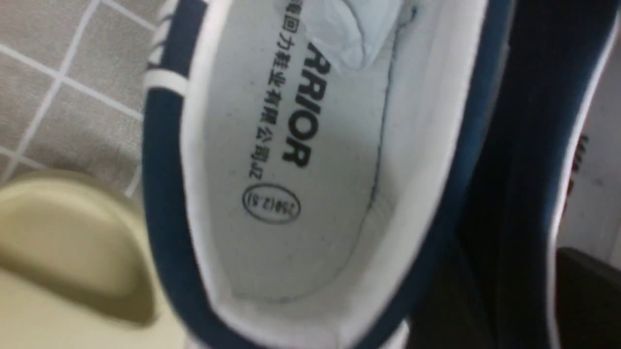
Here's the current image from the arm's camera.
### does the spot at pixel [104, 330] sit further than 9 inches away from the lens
no

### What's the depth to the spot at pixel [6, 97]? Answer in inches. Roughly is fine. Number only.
8

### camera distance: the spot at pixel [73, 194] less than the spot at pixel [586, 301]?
no

